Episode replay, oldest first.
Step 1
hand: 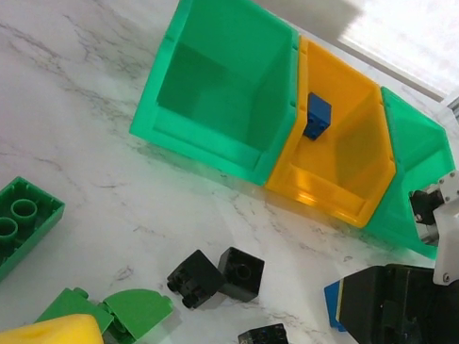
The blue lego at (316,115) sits thirty-six centimetres from the gripper's fingertips.
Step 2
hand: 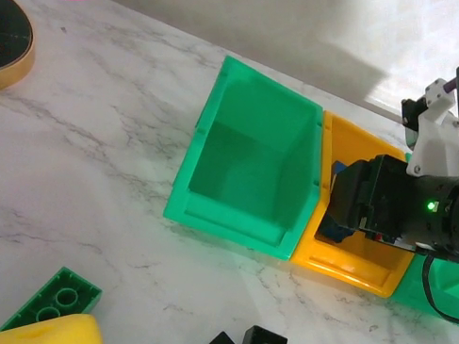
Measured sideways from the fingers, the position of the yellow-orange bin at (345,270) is six centimetres right.
